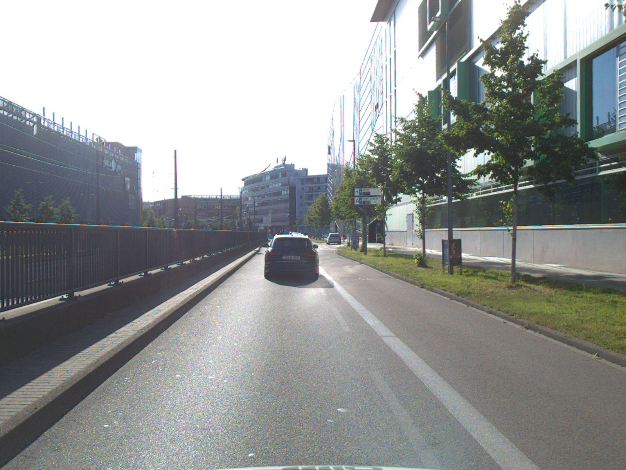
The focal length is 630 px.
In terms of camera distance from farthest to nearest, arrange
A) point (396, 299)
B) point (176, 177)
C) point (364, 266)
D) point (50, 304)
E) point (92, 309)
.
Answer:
point (176, 177), point (364, 266), point (396, 299), point (92, 309), point (50, 304)

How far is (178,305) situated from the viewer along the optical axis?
11.9 metres

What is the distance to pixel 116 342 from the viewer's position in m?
7.99

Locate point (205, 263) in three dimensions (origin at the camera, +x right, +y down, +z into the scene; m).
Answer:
(-3.86, 0.97, 22.67)

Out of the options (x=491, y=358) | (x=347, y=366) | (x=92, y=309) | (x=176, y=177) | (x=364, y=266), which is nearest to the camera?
(x=347, y=366)

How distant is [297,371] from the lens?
285 inches

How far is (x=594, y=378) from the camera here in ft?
22.8

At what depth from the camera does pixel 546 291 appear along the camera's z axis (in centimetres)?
1514

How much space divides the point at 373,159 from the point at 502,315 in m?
25.3

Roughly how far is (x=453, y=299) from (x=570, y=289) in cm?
273

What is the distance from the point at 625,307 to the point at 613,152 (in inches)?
432

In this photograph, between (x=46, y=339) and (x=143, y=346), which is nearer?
(x=46, y=339)

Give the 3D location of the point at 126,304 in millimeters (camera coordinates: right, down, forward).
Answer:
(-3314, 1176, 11169)

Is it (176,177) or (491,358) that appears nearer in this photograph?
(491,358)

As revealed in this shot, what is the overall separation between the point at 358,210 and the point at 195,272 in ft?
89.4

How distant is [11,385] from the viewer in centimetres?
568

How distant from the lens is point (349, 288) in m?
17.9

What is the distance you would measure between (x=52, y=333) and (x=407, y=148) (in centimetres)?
2041

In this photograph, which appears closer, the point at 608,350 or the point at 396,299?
the point at 608,350

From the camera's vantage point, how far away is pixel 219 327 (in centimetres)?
1026

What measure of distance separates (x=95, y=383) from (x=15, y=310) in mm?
1506

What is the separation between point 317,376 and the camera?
6.90 meters

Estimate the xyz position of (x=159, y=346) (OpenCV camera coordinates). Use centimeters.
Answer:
(-210, 144, 857)
